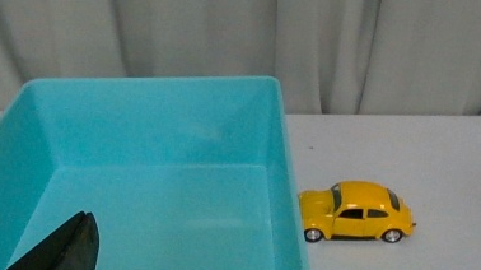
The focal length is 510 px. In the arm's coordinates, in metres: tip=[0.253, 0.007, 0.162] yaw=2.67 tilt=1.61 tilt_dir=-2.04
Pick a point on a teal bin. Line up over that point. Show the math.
Teal bin: at (280, 130)
Going straight down, the gripper lands: below the image
Offset right in the image ≈ 0.020 m
Offset up in the image ≈ 0.281 m
Image right, in the arm's axes = (cos(yaw), sin(yaw)) = (cos(2.67), sin(2.67)) = (-0.891, 0.454)
Image up, in the arm's axes = (-sin(yaw), cos(yaw)) = (-0.454, -0.891)
Move = offset right × image right + offset up × image up = 0.020 × (-0.891, 0.454) + 0.281 × (-0.454, -0.891) = (-0.145, -0.241) m
New position = tip + move = (0.253, 0.007) + (-0.145, -0.241) = (0.108, -0.234) m
Length of the move = √((-0.145)² + (-0.241)²) = 0.281 m
Lined up to begin with (within 0.02 m)? 0.281 ≥ 0.02, so no
